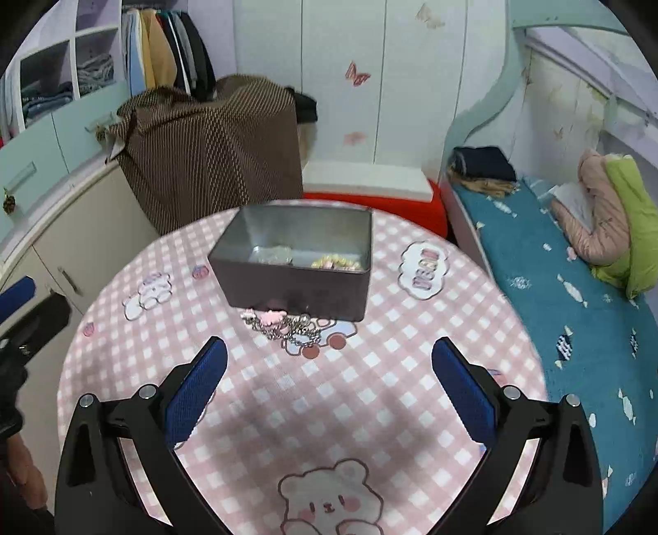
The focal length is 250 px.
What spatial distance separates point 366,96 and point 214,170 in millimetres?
883

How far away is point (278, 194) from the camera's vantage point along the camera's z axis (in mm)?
891

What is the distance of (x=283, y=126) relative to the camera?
802 millimetres

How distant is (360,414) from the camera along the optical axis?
6.88 inches

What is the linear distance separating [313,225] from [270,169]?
0.628 m

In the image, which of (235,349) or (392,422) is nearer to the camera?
(392,422)

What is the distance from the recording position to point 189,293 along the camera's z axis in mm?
264

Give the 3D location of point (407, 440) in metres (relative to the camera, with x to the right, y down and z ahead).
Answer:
(0.061, 0.133, 0.155)

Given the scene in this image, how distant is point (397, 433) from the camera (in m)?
0.161

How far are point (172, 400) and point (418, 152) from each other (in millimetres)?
1420

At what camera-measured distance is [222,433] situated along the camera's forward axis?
0.159 metres

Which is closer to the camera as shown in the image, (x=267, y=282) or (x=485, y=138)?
(x=267, y=282)

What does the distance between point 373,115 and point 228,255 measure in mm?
1195

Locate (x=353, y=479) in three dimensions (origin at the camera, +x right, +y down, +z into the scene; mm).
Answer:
(18, 153, 136)

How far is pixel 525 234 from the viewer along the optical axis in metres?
0.790

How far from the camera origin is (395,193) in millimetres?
1080

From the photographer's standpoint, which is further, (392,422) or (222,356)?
(392,422)
